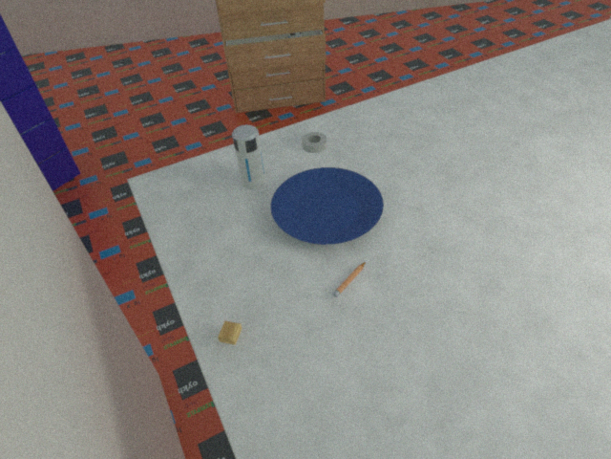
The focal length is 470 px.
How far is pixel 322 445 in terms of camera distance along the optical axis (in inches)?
25.49

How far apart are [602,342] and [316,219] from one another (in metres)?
0.527

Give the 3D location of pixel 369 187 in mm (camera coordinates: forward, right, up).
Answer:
(984, 135, 87)

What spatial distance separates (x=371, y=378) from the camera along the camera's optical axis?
71.1 cm

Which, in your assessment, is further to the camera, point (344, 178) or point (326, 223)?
point (344, 178)

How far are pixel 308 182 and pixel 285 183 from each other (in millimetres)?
51

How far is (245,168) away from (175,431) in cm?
92.1

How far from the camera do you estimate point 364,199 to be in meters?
0.973

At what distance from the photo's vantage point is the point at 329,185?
1013 millimetres

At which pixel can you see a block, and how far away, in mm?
(229, 333), 760 mm

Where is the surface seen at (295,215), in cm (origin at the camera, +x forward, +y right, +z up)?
(95.7, -2.0, 2.8)

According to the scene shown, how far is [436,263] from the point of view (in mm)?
858

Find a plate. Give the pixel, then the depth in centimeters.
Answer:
[326, 206], 97.2 centimeters

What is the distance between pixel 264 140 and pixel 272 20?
1.438 meters

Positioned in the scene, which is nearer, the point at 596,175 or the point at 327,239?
the point at 327,239

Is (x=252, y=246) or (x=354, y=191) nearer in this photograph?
(x=252, y=246)

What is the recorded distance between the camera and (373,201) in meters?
0.959

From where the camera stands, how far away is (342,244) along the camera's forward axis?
35.52 inches

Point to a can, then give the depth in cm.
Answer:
[248,156], 95.9 cm

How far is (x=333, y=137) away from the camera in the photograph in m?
1.146
